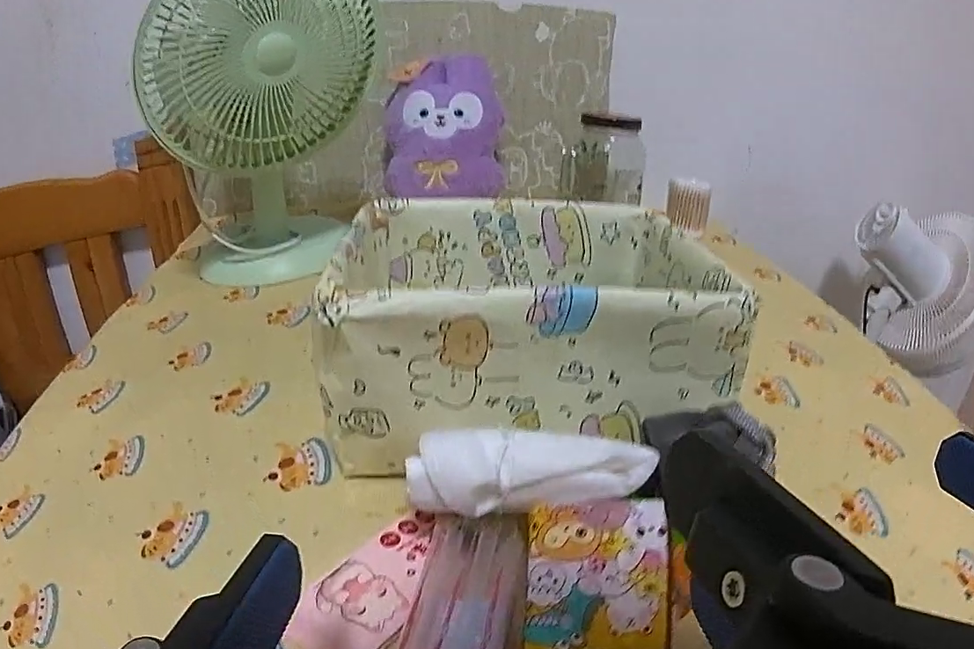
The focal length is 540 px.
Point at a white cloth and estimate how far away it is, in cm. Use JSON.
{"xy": [465, 470], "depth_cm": 18.4}
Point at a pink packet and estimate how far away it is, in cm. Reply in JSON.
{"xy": [347, 617], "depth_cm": 18.5}
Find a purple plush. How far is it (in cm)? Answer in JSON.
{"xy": [444, 117], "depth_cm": 55.1}
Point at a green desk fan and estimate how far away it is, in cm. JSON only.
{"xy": [259, 42], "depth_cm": 31.6}
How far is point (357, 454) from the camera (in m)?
0.249
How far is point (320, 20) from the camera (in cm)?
34.6
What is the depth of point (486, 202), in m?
0.334
